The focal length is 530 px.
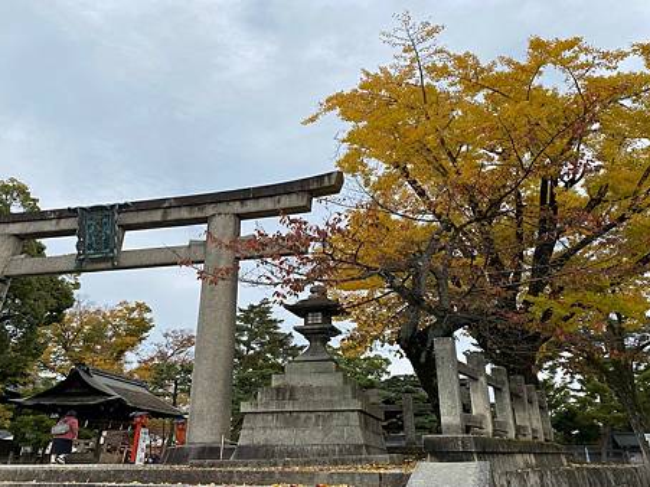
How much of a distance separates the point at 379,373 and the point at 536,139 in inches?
753

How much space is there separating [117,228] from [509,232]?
8.74 meters

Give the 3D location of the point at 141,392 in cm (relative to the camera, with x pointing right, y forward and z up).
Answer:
(-622, 1798, -507)

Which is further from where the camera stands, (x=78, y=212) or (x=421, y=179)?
(x=78, y=212)

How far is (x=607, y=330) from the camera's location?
1391 cm

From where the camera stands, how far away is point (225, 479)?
18.6 feet

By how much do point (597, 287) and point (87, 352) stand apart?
2474 centimetres

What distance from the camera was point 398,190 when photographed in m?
9.74

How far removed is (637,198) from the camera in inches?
343

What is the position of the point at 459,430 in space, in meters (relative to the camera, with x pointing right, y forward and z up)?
(1.44, 5.65, -2.00)

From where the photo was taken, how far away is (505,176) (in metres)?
8.54

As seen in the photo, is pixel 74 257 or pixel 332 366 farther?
pixel 74 257

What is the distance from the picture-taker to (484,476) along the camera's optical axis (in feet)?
14.0

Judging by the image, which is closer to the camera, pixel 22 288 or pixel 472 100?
pixel 472 100

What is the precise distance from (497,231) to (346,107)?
11.9ft

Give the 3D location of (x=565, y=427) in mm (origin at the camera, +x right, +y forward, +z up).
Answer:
(12793, 28009, -9767)

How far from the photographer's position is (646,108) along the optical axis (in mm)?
8634

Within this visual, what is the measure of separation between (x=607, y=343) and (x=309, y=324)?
7.24 meters

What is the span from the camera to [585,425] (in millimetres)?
27474

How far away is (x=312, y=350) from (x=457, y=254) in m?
3.11

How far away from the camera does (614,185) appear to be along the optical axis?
29.1ft

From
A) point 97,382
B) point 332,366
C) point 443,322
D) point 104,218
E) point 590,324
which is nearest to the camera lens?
point 443,322

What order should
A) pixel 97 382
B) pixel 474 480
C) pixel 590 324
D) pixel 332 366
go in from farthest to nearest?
pixel 97 382 > pixel 590 324 > pixel 332 366 > pixel 474 480
